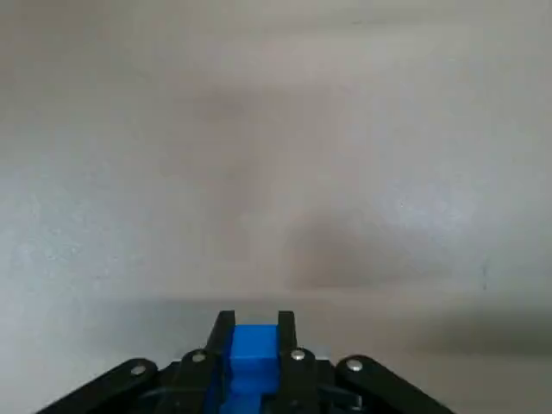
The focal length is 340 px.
**Question:** closer one? pixel [407, 297] / pixel [356, 70]
**Answer:** Pixel [356, 70]

**Question:** Straight-line distance, pixel [380, 17] to pixel [407, 297]? A rough figure will do. Don't use digits.
**Answer:** One hundred forty-five millimetres

**Question:** Looking at this photo, what's the depth of pixel [472, 230]? A rough figure will do. Don't use digits.
**Answer:** One hundred seventy-five millimetres

**Question:** Pixel [120, 384] — depth? A rough figure will do. Don't use digits.
**Answer:** Ninety-five millimetres

**Question:** Depth of pixel [524, 58] from the viewer? A rough figure will do. Don't use digits.
**Answer:** One hundred forty-six millimetres

